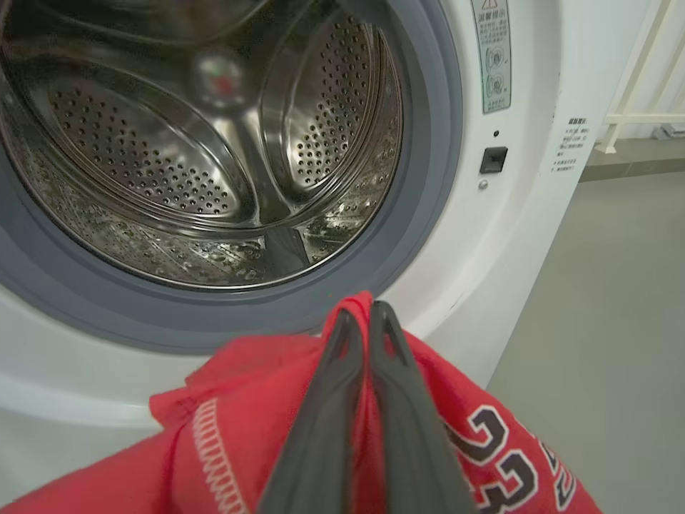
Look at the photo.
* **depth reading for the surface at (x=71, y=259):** 27 centimetres
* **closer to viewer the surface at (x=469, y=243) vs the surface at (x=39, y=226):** the surface at (x=39, y=226)
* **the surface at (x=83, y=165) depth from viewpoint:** 47 centimetres
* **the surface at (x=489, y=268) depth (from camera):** 32 centimetres
